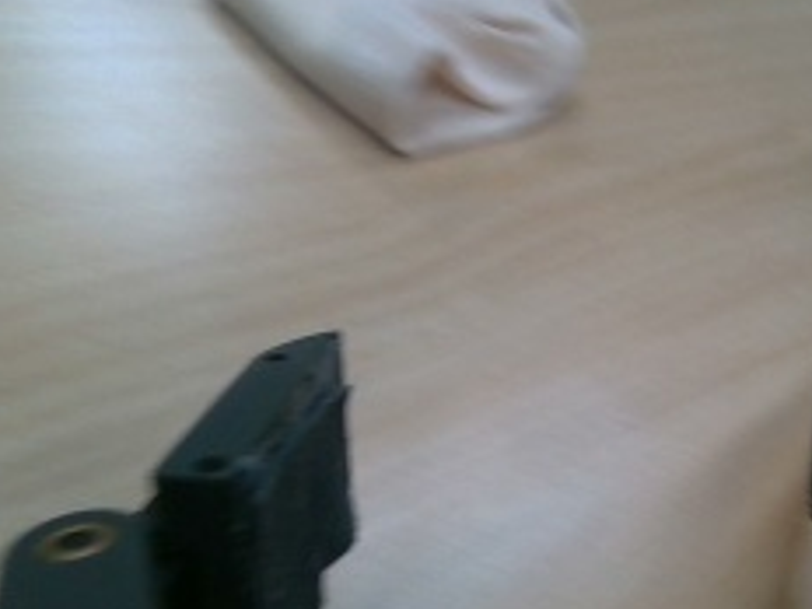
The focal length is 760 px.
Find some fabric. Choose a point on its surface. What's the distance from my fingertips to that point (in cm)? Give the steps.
Where the fingertips would meet: at (572, 428), depth ≈ 11.4 cm
Fabric: at (439, 43), depth ≈ 18.9 cm
Ahead = object depth - fingertip depth = 18.9 - 11.4 = 7.5 cm
Right of the fingertips ≈ -2.7 cm
Down from the fingertips ≈ -9.1 cm
Straight-line distance = sqrt(ahead^2 + right^2 + down^2) = sqrt(7.5^2 + (-2.7)^2 + (-9.1)^2) = 12.1 cm
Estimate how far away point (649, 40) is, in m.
0.276
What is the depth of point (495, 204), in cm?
19.4
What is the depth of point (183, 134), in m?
0.176
